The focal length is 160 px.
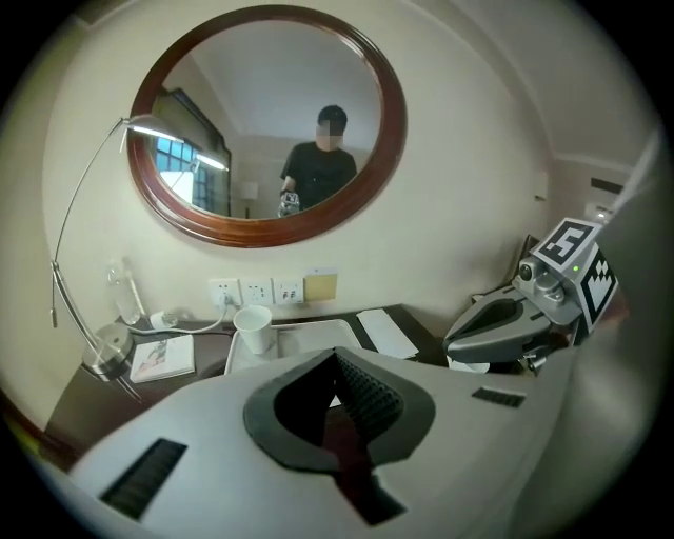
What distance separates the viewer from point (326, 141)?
34.2 cm

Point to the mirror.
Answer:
(264, 126)

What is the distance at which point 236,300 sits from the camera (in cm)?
42.6

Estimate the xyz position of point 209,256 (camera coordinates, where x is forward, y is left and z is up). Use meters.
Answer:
(0.367, 0.337, 0.029)

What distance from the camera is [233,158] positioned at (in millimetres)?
297

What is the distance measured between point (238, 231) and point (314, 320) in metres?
0.35

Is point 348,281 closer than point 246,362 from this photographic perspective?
No

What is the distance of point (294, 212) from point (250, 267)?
196 mm

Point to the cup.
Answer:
(253, 328)

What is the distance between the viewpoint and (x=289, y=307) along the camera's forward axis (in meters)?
0.49

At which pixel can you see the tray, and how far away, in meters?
(317, 335), 0.422 meters

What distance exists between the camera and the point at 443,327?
856 millimetres

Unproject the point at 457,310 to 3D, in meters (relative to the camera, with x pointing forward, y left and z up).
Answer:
(0.836, -0.782, -0.273)

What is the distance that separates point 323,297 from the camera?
1.686ft

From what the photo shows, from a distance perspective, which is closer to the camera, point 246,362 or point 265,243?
point 246,362

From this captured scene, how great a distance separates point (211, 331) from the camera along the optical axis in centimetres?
38.3

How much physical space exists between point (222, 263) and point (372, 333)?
47.9 cm

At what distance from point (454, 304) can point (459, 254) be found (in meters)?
0.34

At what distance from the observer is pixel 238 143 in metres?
0.29

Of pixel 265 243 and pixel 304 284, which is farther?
pixel 304 284
